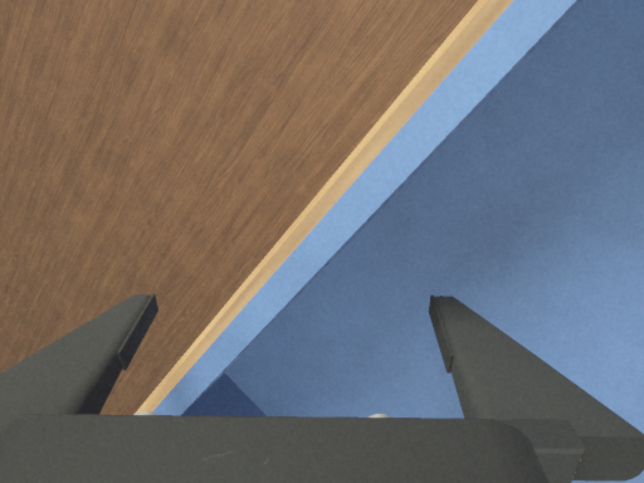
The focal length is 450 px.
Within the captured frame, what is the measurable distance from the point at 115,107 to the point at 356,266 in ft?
3.37

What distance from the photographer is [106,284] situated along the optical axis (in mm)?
1197

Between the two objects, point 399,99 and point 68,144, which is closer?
point 399,99

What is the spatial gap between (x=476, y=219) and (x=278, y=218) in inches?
32.30

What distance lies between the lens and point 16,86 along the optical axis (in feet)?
3.57

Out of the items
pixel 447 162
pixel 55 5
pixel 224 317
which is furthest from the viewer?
pixel 55 5

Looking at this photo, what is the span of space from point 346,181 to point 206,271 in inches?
37.79

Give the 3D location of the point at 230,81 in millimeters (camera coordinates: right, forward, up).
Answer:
(-174, 864, 305)

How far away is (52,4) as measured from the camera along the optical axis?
0.97 metres

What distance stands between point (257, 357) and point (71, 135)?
111.9cm

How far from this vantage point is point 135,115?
3.211ft

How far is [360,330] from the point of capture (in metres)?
0.14

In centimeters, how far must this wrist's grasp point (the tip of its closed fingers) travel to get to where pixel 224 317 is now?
5.5

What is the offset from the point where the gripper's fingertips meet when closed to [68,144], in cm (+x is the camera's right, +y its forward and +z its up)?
(-59.9, 97.0, 24.9)

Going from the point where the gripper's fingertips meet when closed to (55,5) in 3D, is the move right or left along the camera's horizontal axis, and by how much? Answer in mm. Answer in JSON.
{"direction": "left", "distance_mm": 560}

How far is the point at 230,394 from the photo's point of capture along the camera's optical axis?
159 millimetres

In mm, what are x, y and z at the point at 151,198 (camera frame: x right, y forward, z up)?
(-390, 1037, 99)

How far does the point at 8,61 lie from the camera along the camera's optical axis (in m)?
1.07

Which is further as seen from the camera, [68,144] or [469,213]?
[68,144]

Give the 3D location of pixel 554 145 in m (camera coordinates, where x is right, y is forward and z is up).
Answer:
(0.051, 0.100, 0.021)

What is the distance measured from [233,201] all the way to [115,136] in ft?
1.07

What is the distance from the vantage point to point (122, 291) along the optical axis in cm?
118.0

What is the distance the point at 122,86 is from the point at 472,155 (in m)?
1.02

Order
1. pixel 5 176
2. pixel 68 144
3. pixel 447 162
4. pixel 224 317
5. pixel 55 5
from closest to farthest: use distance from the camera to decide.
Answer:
pixel 447 162 < pixel 224 317 < pixel 55 5 < pixel 68 144 < pixel 5 176

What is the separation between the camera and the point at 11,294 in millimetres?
1384
